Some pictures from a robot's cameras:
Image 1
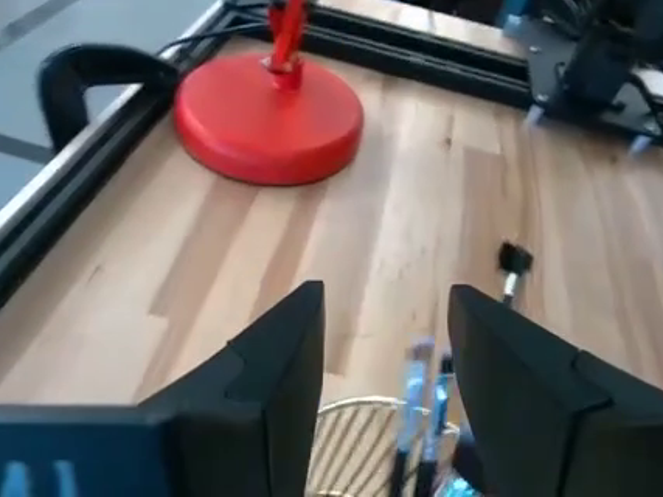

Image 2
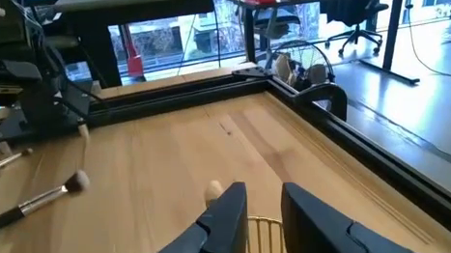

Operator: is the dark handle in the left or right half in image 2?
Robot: left
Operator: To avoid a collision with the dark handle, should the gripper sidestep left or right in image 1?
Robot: right
